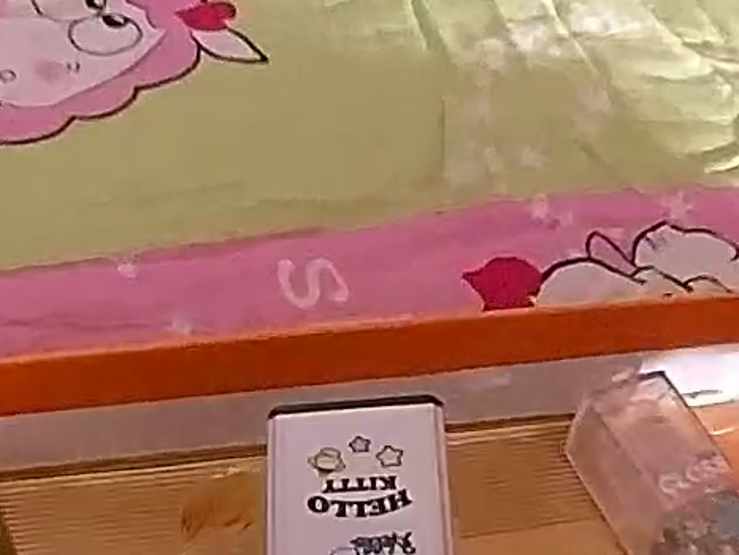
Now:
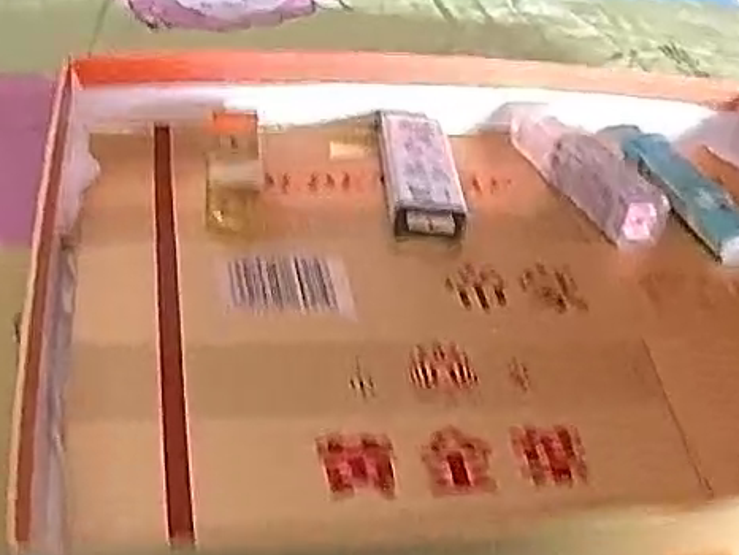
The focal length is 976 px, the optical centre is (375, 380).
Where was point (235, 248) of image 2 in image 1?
out of view
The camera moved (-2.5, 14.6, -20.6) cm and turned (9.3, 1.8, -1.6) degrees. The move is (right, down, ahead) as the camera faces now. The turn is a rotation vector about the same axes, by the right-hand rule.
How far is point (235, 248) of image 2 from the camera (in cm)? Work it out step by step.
In image 1: out of view, so can't triangulate
Estimated depth ≈ 31.1 cm
